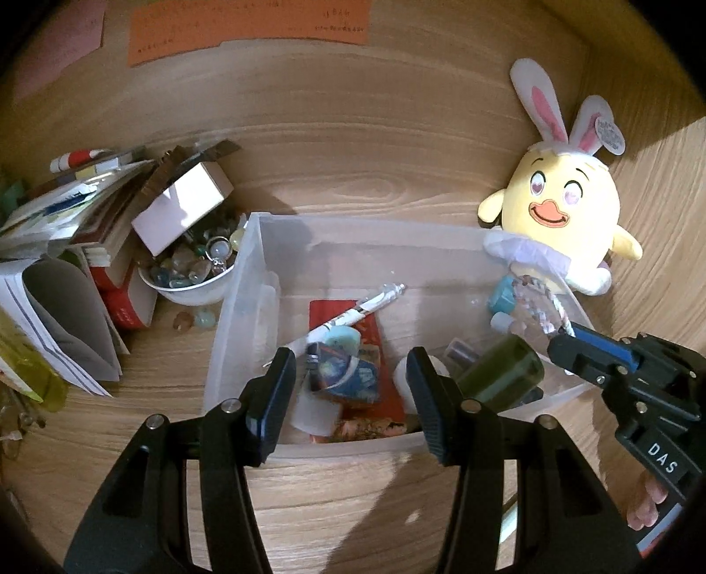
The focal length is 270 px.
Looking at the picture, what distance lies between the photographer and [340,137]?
22.7 centimetres

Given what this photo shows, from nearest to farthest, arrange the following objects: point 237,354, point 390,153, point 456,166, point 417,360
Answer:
point 417,360 → point 237,354 → point 390,153 → point 456,166

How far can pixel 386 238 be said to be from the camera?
0.700 feet

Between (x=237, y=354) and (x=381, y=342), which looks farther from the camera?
(x=381, y=342)

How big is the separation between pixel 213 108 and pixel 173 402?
0.237m

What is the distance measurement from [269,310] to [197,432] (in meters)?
0.146

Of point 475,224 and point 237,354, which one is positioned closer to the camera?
point 237,354

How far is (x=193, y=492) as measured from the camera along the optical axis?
0.113 metres

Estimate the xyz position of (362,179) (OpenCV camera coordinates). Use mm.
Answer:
(10, -110, 265)

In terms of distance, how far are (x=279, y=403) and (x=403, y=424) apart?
87 mm

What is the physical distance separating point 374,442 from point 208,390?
71mm

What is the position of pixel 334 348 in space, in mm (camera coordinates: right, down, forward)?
(-11, 37, 158)

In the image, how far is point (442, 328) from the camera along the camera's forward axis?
0.757ft

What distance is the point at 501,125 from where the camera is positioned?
0.808ft

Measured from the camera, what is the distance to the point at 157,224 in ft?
0.505

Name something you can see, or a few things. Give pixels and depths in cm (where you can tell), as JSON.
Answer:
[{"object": "blue pouch", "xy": [348, 375], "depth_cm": 14.3}, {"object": "white pen", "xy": [353, 313], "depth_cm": 20.8}, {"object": "clear plastic bin", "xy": [238, 309]}, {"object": "green bottle", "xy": [503, 375], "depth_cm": 14.0}, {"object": "red booklet", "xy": [368, 328], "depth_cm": 21.2}, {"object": "yellow chick plush", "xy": [569, 207], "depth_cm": 20.1}]

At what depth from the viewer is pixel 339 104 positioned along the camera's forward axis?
0.203 m

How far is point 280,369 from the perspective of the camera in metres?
0.097
